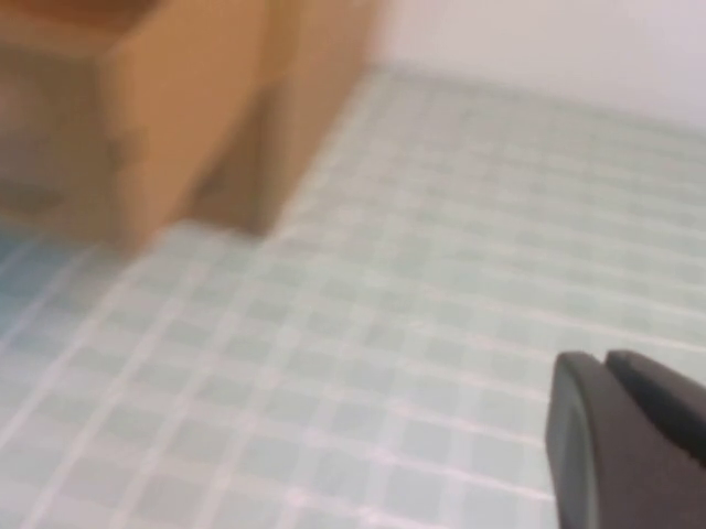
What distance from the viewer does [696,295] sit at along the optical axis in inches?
22.29

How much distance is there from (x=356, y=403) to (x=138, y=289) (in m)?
0.199

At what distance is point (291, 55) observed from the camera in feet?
1.603

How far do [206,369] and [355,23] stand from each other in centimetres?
38.0

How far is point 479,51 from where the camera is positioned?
31.35 inches

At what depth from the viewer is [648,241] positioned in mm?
615

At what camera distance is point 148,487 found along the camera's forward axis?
0.409m

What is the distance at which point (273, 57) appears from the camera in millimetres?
473

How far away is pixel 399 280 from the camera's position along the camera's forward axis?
0.556 m

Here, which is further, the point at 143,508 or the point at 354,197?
the point at 354,197

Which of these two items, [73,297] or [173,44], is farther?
[73,297]

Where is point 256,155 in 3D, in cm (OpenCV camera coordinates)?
(-6.8, -9.0, 51.7)

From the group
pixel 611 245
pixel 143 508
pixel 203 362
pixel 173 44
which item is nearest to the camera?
pixel 173 44

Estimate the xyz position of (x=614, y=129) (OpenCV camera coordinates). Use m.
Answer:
(0.306, -0.161, 0.759)

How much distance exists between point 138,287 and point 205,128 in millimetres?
176

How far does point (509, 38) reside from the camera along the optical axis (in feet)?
2.547

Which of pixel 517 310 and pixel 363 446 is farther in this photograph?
pixel 517 310

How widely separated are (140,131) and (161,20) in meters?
0.053

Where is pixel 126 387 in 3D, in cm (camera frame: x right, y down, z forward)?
(-14.9, 7.9, 46.0)

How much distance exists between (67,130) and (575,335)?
392 millimetres

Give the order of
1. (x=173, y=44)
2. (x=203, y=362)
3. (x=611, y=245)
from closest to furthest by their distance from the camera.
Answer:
(x=173, y=44), (x=203, y=362), (x=611, y=245)

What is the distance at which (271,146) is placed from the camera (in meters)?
0.521

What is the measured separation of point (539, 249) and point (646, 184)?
0.173 metres
